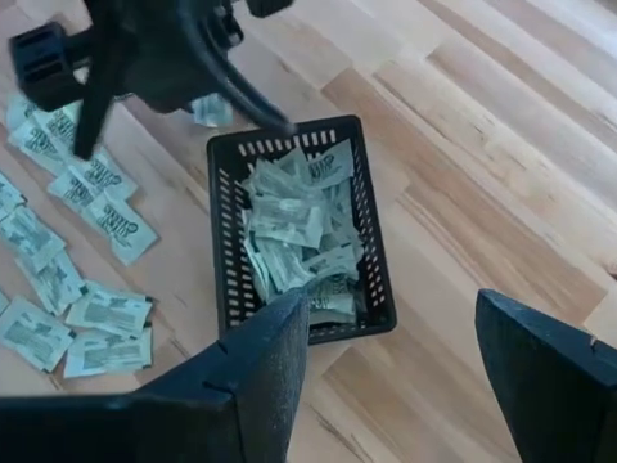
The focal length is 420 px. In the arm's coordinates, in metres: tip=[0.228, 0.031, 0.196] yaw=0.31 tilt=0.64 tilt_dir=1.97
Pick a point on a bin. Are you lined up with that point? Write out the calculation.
Bin: at (388, 315)
Going straight down, the gripper lands at: (392, 330)
Gap right in the picture ≈ -0.002 m
Gap up in the picture ≈ 0.010 m
Picture right, in the arm's axes = (cos(yaw), sin(yaw)) = (cos(0.31), sin(0.31)) = (0.952, 0.305)
Picture up, in the arm's axes = (-sin(yaw), cos(yaw)) = (-0.305, 0.952)
Move = gap right × picture right + gap up × picture up = -0.002 × (0.952, 0.305) + 0.010 × (-0.305, 0.952) = (-0.005, 0.009) m
Goal = tip + move = (0.228, 0.031) + (-0.005, 0.009) = (0.223, 0.040) m
Length of the move = √((-0.005)² + 0.009²) = 0.010 m
Lined up (within 0.02 m)? 0.010 < 0.02, so yes
